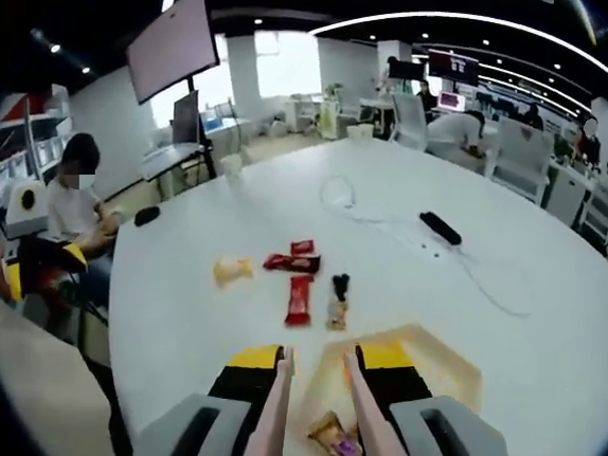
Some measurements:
### distance from camera to the container near (x=449, y=366)?
18.6 cm.

### distance from camera to the black bar near (x=440, y=228)?
40.3 cm.

### distance from camera to the yellow snack near (x=230, y=269)?
36.5 cm.

